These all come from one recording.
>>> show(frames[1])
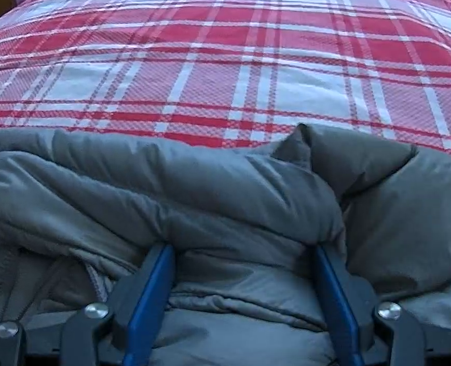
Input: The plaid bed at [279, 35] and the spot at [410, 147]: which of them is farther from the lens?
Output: the plaid bed at [279, 35]
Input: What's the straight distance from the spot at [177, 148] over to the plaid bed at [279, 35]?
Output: 14.8 cm
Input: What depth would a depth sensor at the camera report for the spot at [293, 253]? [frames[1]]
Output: 10.7 cm
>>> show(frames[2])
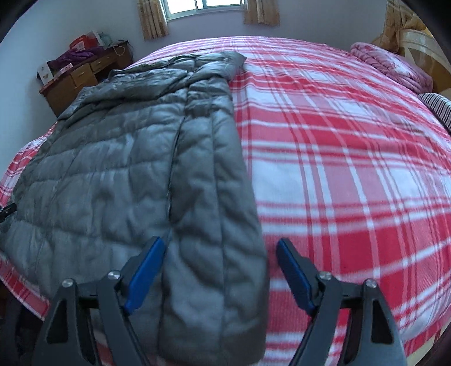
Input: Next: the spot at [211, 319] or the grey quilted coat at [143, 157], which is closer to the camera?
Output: the spot at [211, 319]
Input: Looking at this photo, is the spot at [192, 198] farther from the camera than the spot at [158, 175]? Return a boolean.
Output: false
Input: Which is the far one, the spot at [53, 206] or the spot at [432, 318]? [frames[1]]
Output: the spot at [53, 206]
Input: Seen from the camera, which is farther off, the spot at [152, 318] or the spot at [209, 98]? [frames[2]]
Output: the spot at [209, 98]
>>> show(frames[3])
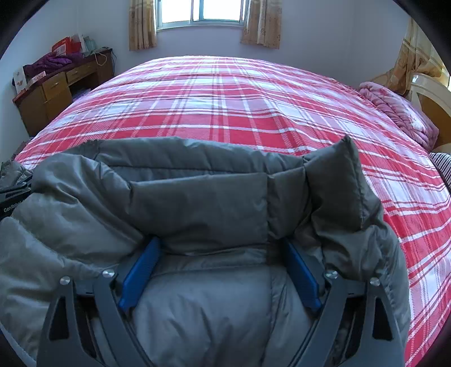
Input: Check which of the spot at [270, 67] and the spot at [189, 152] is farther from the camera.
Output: the spot at [270, 67]
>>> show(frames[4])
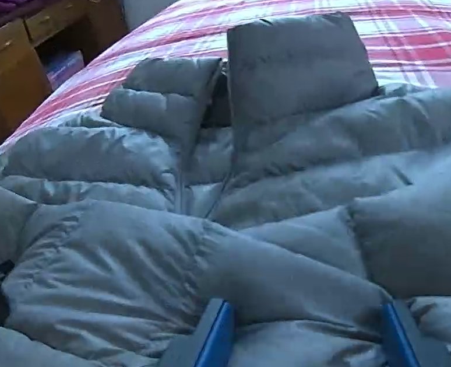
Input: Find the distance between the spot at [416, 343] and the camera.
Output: 7.6 cm
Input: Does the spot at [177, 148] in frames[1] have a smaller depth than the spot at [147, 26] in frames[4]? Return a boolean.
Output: true
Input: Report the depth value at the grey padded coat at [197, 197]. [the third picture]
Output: 9.5 cm
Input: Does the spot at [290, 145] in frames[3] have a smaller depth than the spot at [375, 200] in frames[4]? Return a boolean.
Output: false
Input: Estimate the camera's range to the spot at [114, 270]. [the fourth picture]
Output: 13.1 cm
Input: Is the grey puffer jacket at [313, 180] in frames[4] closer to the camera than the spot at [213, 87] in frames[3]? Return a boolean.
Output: true
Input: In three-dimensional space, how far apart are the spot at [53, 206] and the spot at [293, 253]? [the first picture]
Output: 9.3 cm
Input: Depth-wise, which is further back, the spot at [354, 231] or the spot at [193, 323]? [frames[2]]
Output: the spot at [354, 231]
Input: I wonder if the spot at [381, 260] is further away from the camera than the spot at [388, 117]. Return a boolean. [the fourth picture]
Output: false
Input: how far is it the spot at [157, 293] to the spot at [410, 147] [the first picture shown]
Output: 10.9 cm
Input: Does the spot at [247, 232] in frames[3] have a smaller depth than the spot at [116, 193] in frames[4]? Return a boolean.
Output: true
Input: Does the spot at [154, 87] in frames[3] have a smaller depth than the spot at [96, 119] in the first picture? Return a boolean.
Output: false
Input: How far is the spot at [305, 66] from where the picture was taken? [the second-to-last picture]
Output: 130.2 cm
